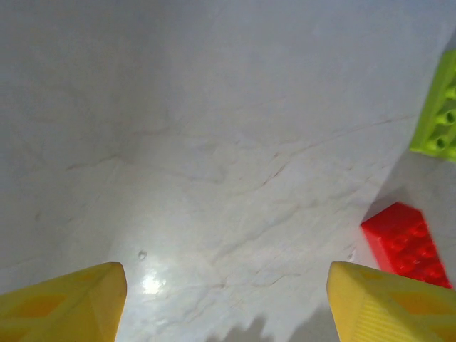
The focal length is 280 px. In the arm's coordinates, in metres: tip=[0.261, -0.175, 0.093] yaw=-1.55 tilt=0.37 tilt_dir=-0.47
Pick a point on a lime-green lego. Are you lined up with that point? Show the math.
Lime-green lego: pixel (434, 138)
Spot straight below the gripper: (202, 214)
Offset right in the picture ≈ 0.140 m
Offset up in the picture ≈ 0.044 m
Picture right, in the arm's axes = (cos(yaw), sin(yaw)) = (cos(-1.55), sin(-1.55)) = (0.021, -1.000)
Picture up, in the arm's axes = (-sin(yaw), cos(yaw)) = (1.000, 0.021)
Move = offset right × picture right + offset up × picture up = 0.140 × (0.021, -1.000) + 0.044 × (1.000, 0.021) = (0.047, -0.139) m
Target = tip + move = (0.261, -0.175) + (0.047, -0.139) = (0.308, -0.314) m
Length of the move = √(0.047² + (-0.139)²) = 0.147 m
Lined up (within 0.02 m)? 0.147 ≥ 0.02, so no
